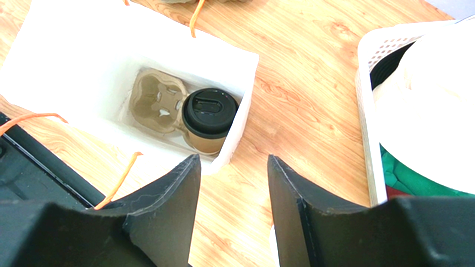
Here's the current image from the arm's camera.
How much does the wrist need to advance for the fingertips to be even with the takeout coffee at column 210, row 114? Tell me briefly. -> 0.161 m from the fingertips.
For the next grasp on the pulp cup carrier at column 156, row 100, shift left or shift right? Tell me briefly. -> Hmm, left.
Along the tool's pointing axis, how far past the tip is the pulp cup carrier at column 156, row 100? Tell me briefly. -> 0.268 m or so.
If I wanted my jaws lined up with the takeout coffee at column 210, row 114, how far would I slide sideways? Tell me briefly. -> 0.034 m to the left or so.
